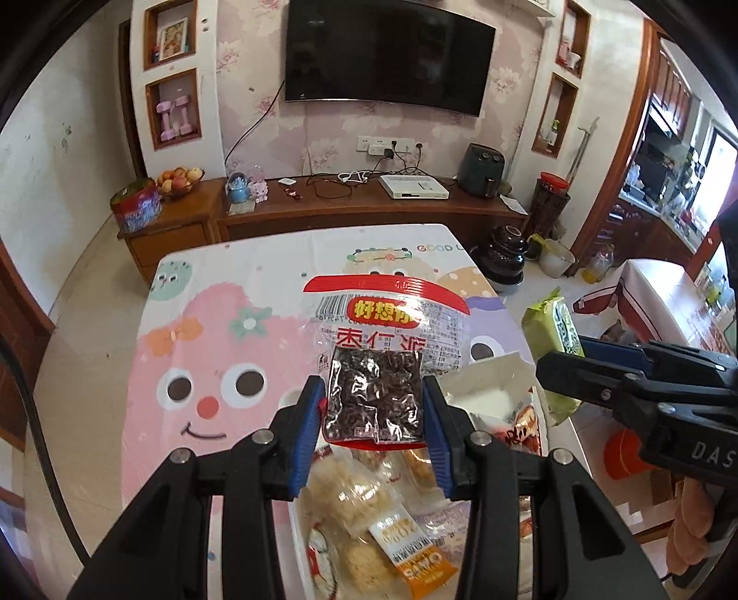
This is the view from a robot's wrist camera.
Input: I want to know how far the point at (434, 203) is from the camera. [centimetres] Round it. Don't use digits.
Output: One hundred thirty-seven centimetres.
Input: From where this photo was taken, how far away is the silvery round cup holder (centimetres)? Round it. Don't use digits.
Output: Not in view.
